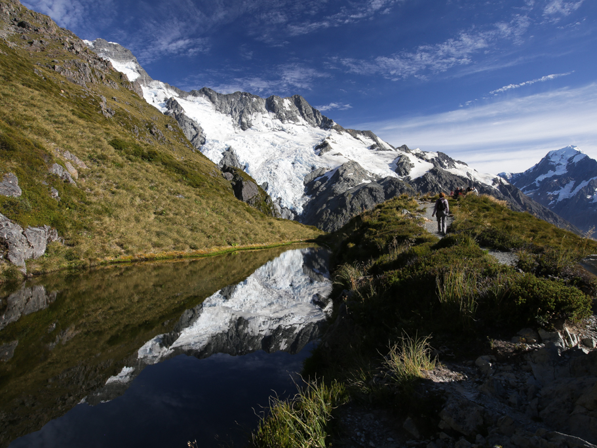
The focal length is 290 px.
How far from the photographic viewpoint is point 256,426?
5.88 metres

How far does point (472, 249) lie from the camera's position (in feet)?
34.9

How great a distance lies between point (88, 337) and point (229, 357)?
4.45m

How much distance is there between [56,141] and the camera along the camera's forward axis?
101 ft

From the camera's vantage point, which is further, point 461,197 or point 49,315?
point 461,197

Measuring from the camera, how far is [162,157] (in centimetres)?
5100

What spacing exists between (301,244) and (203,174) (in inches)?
1218

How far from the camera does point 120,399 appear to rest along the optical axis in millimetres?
6625

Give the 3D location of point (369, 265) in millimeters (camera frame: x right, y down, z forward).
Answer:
(3512, 2046, 14313)

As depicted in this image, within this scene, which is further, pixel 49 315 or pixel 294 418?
pixel 49 315

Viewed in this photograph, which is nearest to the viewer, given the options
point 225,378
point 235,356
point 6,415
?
point 6,415

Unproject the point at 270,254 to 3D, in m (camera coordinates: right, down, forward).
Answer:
(-3.59, 3.94, 37.44)

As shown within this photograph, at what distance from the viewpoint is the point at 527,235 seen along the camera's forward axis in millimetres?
16138

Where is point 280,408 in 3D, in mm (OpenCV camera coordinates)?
(-313, 3128, 4880)

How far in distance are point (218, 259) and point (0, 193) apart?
16.3 meters

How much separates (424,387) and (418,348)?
96cm

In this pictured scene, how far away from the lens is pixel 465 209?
24375 millimetres

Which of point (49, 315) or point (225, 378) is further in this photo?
point (49, 315)

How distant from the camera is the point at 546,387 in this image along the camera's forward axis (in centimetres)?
450

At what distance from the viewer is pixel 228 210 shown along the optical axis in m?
44.5

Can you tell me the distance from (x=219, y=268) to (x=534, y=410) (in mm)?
21557

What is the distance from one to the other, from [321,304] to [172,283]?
357 inches

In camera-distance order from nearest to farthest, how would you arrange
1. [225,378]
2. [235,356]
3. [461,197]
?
[225,378] < [235,356] < [461,197]
